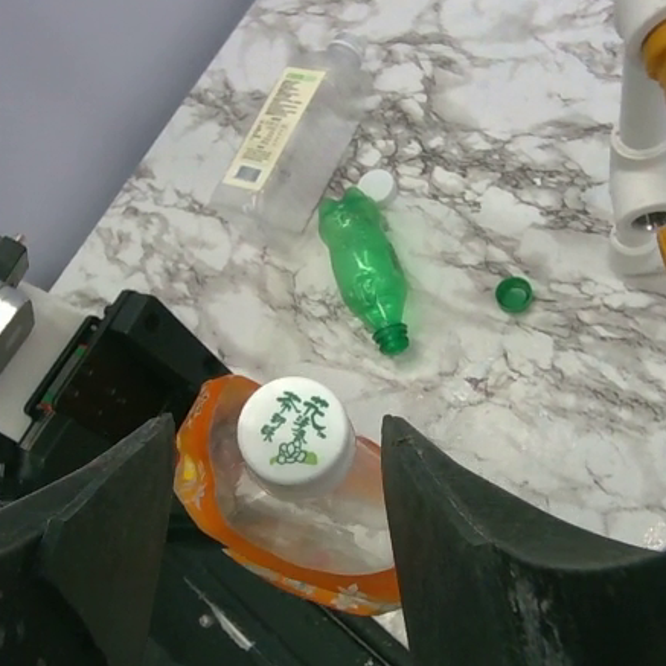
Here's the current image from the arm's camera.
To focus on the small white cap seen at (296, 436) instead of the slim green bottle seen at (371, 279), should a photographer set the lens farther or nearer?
Nearer.
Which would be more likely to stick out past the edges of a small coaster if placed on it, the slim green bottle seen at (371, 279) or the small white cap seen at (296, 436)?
The slim green bottle.
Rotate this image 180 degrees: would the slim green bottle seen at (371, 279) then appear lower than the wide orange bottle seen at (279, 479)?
Yes.
